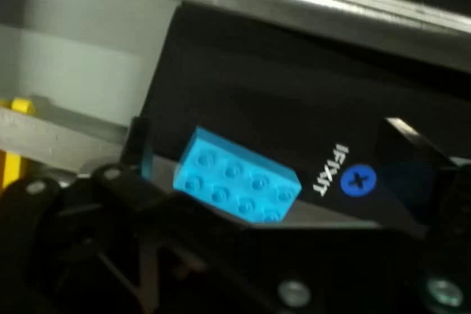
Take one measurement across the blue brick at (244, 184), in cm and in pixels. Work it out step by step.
Physical size ~ 6.8 cm
Edges: (182, 156), (291, 205)
Size in pixels = sqrt((291 - 182)**2 + (205 - 156)**2) = 120 px
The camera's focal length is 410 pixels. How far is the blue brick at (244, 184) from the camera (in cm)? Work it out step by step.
Depth = focal length * physical size / size in pixels = 410 * 6.8 / 120 = 23.2 cm
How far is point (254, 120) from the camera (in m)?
0.236
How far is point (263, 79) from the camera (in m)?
0.228
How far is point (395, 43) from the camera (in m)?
0.186
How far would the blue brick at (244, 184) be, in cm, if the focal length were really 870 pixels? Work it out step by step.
Depth = focal length * physical size / size in pixels = 870 * 6.8 / 120 = 49.3 cm
